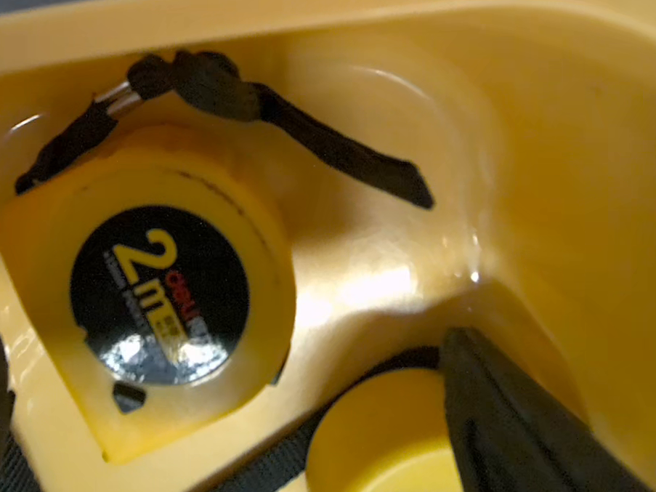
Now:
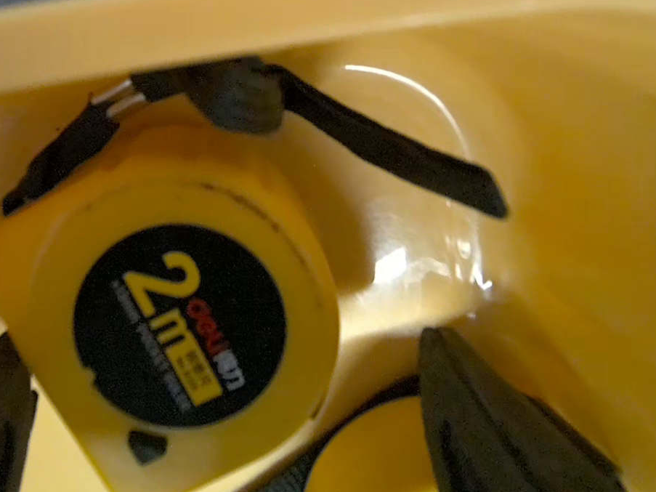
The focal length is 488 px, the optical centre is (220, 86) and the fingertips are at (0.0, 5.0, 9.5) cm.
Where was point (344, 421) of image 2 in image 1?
[344, 390]
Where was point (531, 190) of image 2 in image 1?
[512, 180]
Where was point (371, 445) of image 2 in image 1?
[364, 410]
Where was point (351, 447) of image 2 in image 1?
[346, 412]
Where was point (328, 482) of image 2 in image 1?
[326, 444]
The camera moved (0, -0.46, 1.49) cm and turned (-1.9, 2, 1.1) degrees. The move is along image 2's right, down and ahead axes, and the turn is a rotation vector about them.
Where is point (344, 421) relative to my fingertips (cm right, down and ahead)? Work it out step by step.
In image 1: (344, 390)
Lens distortion: small
Corrected for the turn = (344, 390) rotated by (1.9, -2, -1.1) degrees = (329, 363)
Disparity in y = 363 - 421 = -58 px
Pixels from centre = 363 - 86 = 277 px
Depth = (focal length · move down - pixels from centre · move ahead) / disparity = (488 · (-0.46) - 277 · 1.49) / (-58) = (-224.48 - 412.73) / (-58) = -637.21 / (-58) = 11.0 cm
Right of the camera ≈ 2.8 cm
Down from the camera ≈ 7.1 cm
Offset = (right, down, depth) - fingertips = (2.8, 7.1, 11.0) - (0.0, 5.0, 9.5) = (2.8, 2.1, 1.5) cm
If I closed now, would that point be between the fingertips? no
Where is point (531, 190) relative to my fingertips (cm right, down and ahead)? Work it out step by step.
In image 1: (512, 180)
Lens distortion: small
Corrected for the turn = (512, 180) rotated by (1.9, -2, -1.1) degrees = (489, 156)
Disparity in x = 489 - 531 = -42 px
Pixels from centre = 489 - 220 = 269 px
Depth = (focal length · move right - pixels from centre · move ahead) / disparity = (488 · 0 - 269 · 1.49) / (-42) = (0 - 400.81) / (-42) = -400.81 / (-42) = 9.5 cm
Right of the camera = (x - centre x) · depth / focal length = (531 - 220) · 9.5 / 488 = 6.1 cm
Down from the camera = (y - centre y) · depth / focal length = (190 - 86) · 9.5 / 488 = 2.0 cm
Offset = (right, down, depth) - fingertips = (6.1, 2.0, 9.5) - (0.0, 5.0, 9.5) = (6.1, -3.0, 0.0) cm
If I closed now, would that point be between the fingertips? no
